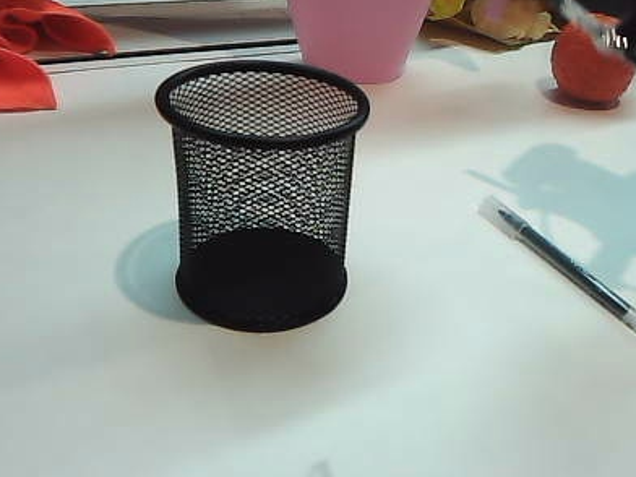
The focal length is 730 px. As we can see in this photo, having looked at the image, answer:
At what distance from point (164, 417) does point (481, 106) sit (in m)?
0.38

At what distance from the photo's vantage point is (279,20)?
716 millimetres

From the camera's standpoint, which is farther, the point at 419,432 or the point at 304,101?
the point at 304,101

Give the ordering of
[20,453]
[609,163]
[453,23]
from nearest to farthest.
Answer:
1. [20,453]
2. [609,163]
3. [453,23]

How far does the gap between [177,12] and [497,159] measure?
0.37 meters

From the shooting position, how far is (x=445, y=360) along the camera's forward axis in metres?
0.33

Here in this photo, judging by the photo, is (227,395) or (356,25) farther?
(356,25)

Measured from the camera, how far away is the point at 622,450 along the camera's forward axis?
28.9 centimetres

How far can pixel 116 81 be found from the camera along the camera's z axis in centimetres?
56.7

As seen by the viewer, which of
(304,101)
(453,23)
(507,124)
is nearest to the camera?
(304,101)

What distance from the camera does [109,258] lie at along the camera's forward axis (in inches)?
14.99

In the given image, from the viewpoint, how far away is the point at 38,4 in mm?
598

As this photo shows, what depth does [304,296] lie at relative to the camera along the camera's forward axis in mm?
344

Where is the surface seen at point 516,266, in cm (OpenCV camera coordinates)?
(10.8, 1.6, 39.3)

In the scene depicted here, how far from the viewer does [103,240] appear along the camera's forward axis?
1.289ft

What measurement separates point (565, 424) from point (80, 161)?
31.8cm

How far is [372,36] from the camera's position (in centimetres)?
57.5

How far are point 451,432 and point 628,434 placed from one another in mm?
75

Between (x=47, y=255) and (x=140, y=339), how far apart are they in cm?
8.1

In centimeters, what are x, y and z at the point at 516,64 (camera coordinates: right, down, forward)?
(18.5, -16.3, 66.8)

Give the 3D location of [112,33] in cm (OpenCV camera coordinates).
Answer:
(-17.3, -17.5, 64.9)

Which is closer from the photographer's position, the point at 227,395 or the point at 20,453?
the point at 20,453

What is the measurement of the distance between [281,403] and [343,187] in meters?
0.10
